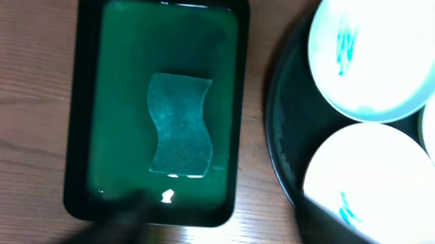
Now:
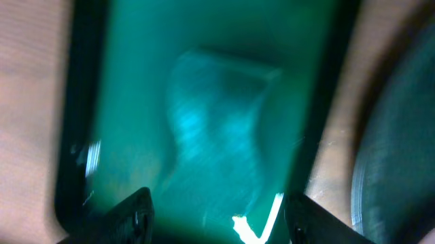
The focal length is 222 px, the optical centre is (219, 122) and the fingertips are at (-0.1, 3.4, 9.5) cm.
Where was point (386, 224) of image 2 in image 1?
[291, 163]
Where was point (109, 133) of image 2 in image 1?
[106, 134]
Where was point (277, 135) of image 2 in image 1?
[218, 118]
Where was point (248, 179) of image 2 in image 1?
[206, 144]
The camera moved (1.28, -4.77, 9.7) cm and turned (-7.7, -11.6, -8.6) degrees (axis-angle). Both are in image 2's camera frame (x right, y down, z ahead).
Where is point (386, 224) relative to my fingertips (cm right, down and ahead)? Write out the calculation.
Match in image 1: (291, 163)
Lens distortion: small
With the camera's turn undone = (291, 163) rotated by (7.7, 11.6, 8.6) degrees = (337, 149)
Disparity in y = 149 − 224 = -75 px
Pixels from centre = 149 − 122 = 27 px
Depth = (focal length × move down − pixels from centre × move ahead) / disparity = (222 × (-4.77) − 27 × 9.7) / (-75) = (-1058.94 − 261.9) / (-75) = -1320.84 / (-75) = 17.6 cm
Right of the camera ≈ 13.5 cm
Down from the camera ≈ 8.3 cm
Offset = (right, down, depth) − fingertips = (13.5, 8.3, 17.6) − (-0.1, 3.4, 9.5) = (13.6, 4.9, 8.1) cm
Between the fingers? no
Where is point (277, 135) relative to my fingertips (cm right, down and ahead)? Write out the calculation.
Match in image 1: (218, 118)
Lens distortion: small
With the camera's turn undone = (218, 118) rotated by (7.7, 11.6, 8.6) degrees = (267, 91)
Disparity in y = 91 − 135 = -44 px
Pixels from centre = 91 − 122 = -31 px
Depth = (focal length × move down − pixels from centre × move ahead) / disparity = (222 × (-4.77) − (-31) × 9.7) / (-44) = (-1058.94 − (-300.7)) / (-44) = -758.24 / (-44) = 17.2 cm
Right of the camera = (x − centre x) × depth / focal length = (277 − 219) × 17.2 / 222 = 4.5 cm
Down from the camera = (y − centre y) × depth / focal length = (135 − 122) × 17.2 / 222 = 1.0 cm
Offset = (right, down, depth) − fingertips = (4.5, 1.0, 17.2) − (-0.1, 3.4, 9.5) = (4.6, -2.4, 7.7) cm
Between the fingers? no
